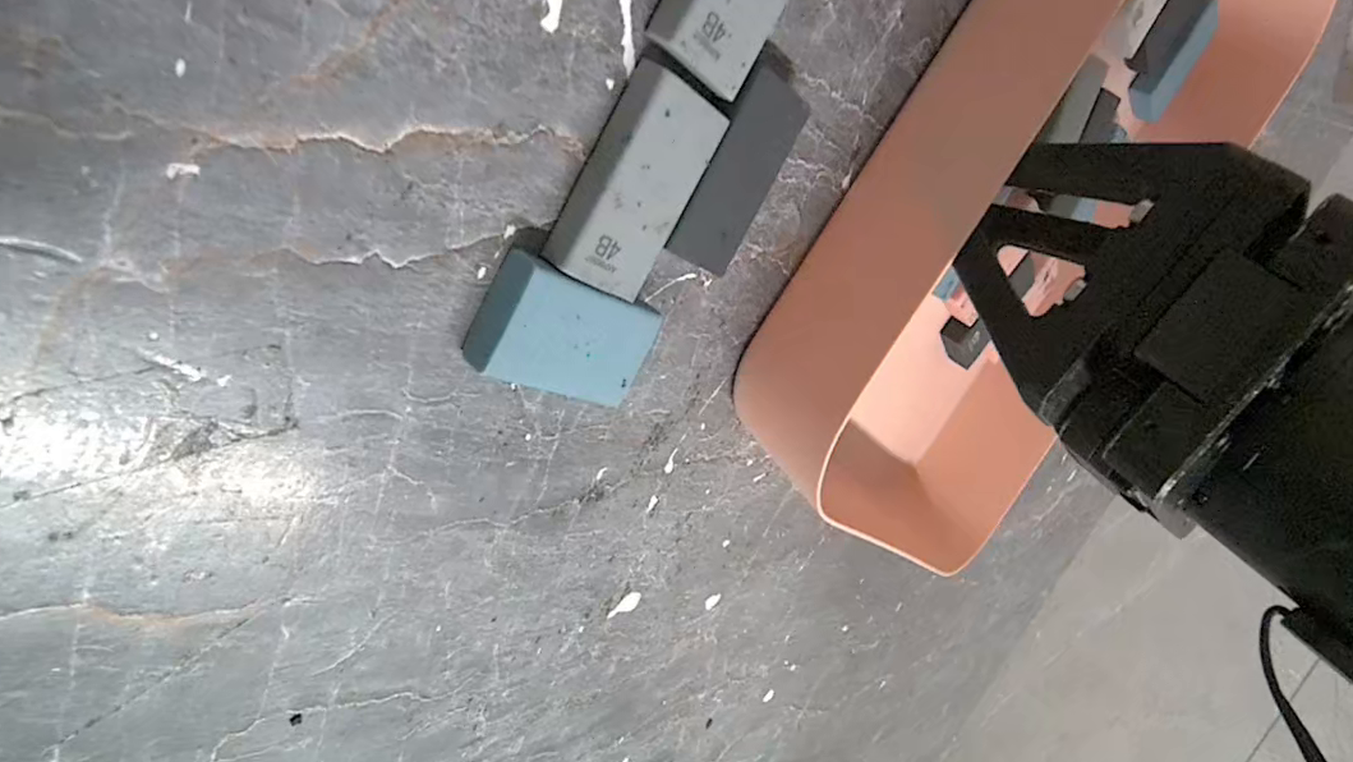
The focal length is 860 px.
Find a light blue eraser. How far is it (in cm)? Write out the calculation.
Pixel: (561, 336)
Edges: (537, 388), (585, 285)
Span in pixels = sqrt((585 - 537)^2 + (388 - 285)^2) = 114 px
Physical span: about 2.4 cm
Distance from the camera = focal length * physical span / span in pixels = 860 * 2.4 / 114 = 18.1 cm
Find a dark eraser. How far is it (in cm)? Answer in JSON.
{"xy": [765, 128], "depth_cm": 19.9}
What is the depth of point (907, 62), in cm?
24.1
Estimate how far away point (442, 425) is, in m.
0.189
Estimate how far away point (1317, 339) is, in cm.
17.5
